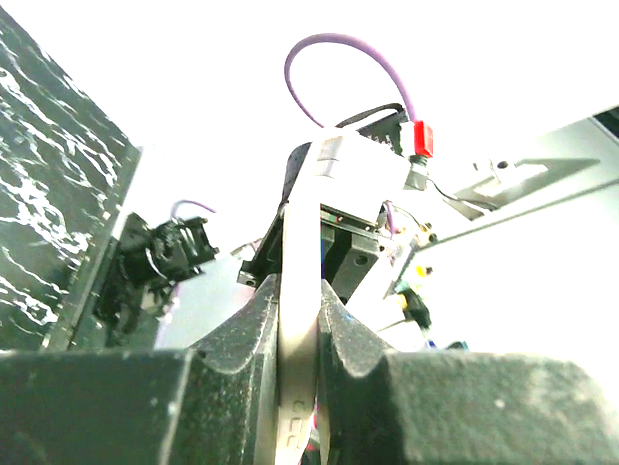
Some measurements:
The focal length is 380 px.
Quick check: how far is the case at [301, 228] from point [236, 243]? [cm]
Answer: 43.5
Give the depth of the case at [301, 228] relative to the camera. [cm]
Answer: 13.2
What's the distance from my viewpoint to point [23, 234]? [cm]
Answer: 44.4
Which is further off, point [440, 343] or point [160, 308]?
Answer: point [440, 343]
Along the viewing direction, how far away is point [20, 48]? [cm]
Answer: 53.4
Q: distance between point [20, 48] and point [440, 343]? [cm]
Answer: 248.1
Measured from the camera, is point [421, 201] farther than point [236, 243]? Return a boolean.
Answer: true
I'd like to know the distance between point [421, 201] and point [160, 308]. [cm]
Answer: 288.1
